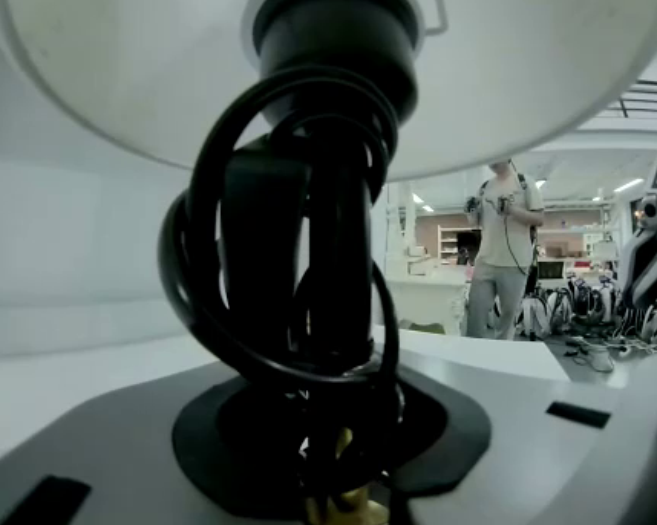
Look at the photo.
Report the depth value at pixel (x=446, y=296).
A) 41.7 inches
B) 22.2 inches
A)
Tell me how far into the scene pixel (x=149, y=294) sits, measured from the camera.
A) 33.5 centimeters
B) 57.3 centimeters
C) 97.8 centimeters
A)
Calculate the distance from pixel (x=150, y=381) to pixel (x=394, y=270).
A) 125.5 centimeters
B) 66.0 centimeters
A)
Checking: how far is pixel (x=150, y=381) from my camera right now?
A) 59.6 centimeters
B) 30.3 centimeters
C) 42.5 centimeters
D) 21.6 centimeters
D)
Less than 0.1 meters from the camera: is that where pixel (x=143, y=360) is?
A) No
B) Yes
A)
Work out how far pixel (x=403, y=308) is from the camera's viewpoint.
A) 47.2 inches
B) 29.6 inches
A)
